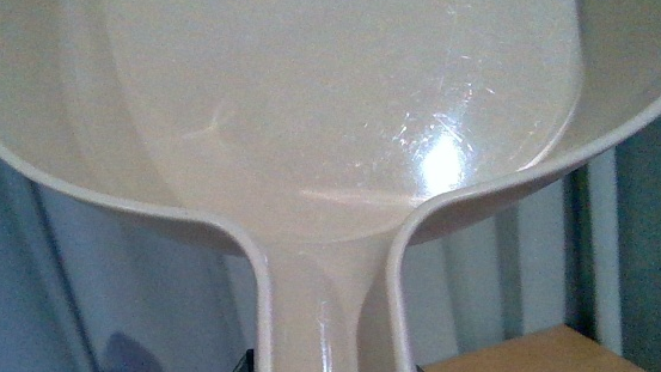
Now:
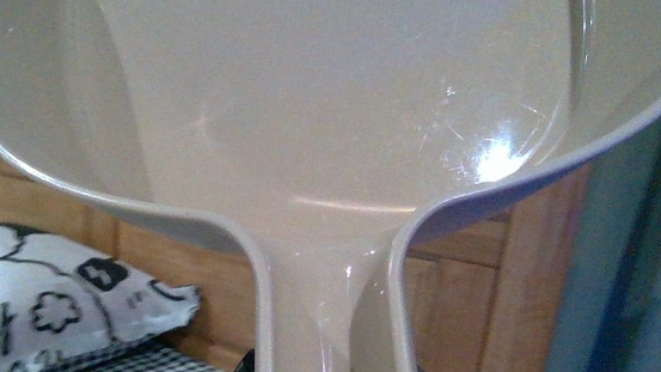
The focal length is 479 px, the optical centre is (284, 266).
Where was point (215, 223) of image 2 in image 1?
moved
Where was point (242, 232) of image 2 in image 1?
moved
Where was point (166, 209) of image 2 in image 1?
moved
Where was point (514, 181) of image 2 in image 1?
moved
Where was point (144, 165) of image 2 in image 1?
moved
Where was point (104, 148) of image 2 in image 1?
moved
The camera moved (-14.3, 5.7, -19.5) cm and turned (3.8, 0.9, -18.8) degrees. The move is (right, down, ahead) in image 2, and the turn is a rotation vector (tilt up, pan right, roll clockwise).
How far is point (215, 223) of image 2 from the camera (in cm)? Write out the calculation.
Match in image 1: it moved, so can't triangulate
Depth: about 9.7 cm
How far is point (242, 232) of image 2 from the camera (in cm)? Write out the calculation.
Match in image 1: it moved, so can't triangulate
Depth: about 9.5 cm
